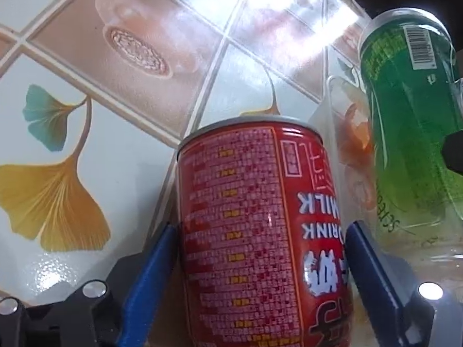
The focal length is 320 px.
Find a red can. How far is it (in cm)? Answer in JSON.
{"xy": [264, 263], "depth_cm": 9.0}
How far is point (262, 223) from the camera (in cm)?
9.4
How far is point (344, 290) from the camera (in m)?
0.10
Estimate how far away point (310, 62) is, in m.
0.28
